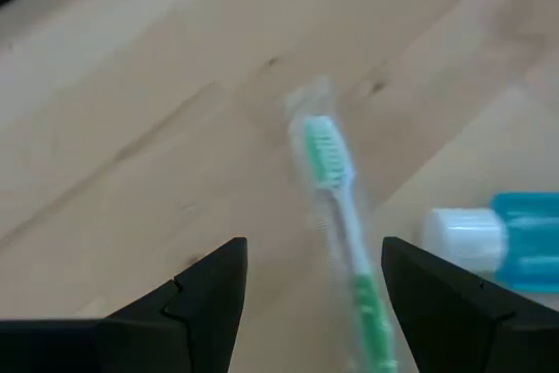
**Measure how far the white cap at (464, 237) is from the gripper's fingertips. Tell me briefly.**
approx 5.2 cm

**remaining fingertip advance to the green toothbrush at (326, 151)? Tell me briefly.**
Something like 4.2 cm.

**Which horizontal and vertical shift centers the end effector on the green toothbrush at (326, 151)? Tell me briefly.**
Adjust 0.8 cm to the right and 2.2 cm up.

**how far left or right do the fingers have to go to be in line with the small blue bottle at (535, 239)
Tell me briefly.**
Around 7.8 cm to the right.

**How far ahead along the tool axis is the small blue bottle at (535, 239) from the TCP? Tell me briefly.**
The small blue bottle at (535, 239) is 0.6 cm ahead.

